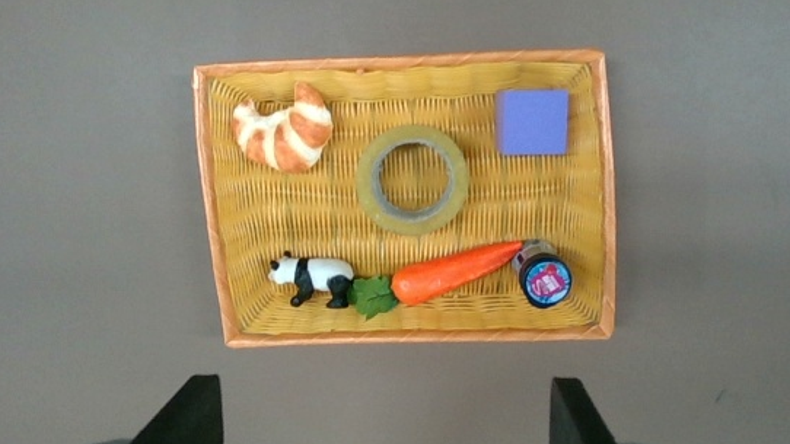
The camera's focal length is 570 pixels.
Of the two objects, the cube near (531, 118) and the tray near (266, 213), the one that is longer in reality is the tray.
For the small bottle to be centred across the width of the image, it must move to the left.
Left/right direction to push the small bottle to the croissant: left.
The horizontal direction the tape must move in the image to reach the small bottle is right.
